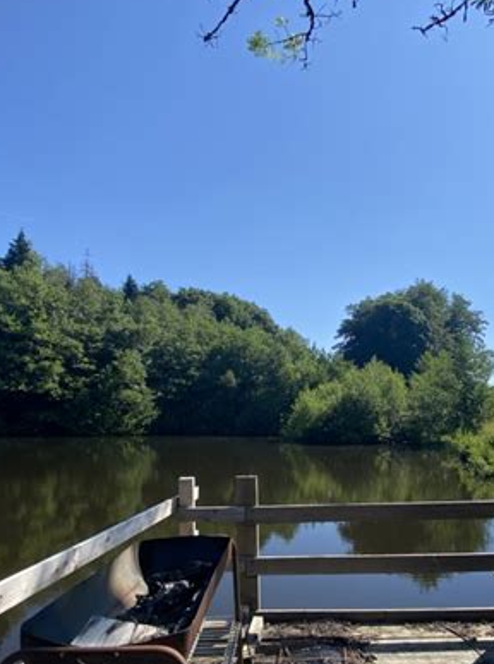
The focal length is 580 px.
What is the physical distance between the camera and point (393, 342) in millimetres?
52752

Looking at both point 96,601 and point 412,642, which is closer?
point 96,601

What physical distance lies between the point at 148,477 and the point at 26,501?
5.71 m

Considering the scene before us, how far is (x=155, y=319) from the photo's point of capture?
50.1 metres

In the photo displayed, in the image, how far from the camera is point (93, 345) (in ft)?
145

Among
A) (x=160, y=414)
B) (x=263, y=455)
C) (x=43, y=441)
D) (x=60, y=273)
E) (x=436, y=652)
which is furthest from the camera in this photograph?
(x=60, y=273)

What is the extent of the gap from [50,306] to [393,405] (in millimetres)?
25983

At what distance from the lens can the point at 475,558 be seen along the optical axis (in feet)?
11.5

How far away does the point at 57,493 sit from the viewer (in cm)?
1682

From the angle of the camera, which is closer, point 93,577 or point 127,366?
point 93,577

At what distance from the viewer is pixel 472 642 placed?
331 centimetres

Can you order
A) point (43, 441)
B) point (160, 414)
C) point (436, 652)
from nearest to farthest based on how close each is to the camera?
point (436, 652), point (43, 441), point (160, 414)

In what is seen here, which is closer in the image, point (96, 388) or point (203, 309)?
point (96, 388)

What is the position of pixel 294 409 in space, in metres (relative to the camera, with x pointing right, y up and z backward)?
(2.95, -4.82, -35.56)

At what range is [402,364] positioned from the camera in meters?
51.5

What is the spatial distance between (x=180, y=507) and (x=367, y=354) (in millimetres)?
51504

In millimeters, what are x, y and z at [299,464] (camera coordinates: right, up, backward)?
(2211, -5563, -23934)

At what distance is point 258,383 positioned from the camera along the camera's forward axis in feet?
140

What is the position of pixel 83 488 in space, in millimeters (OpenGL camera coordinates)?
(-4954, -4809, -17998)

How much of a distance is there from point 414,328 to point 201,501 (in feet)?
136

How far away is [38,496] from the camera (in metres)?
16.0

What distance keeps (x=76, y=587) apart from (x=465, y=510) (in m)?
2.56

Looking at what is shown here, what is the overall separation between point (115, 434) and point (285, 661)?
40473 millimetres
